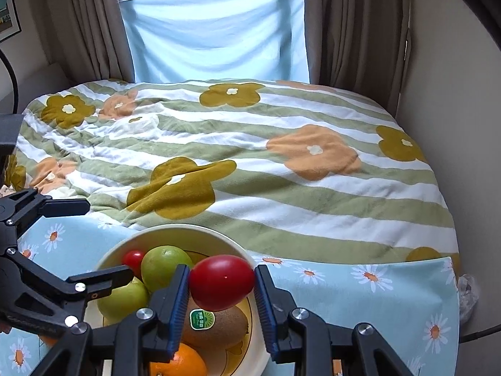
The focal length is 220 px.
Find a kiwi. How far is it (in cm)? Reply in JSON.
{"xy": [228, 329], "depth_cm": 16.6}
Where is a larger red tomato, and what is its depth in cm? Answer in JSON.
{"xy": [220, 280], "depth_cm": 10.1}
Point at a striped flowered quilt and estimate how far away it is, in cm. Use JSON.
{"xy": [295, 170], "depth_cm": 53.8}
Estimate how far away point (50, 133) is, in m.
0.796
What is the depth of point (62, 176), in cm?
70.1
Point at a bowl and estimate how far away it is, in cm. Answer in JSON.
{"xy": [234, 370], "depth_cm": 16.7}
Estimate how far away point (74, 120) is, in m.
0.858
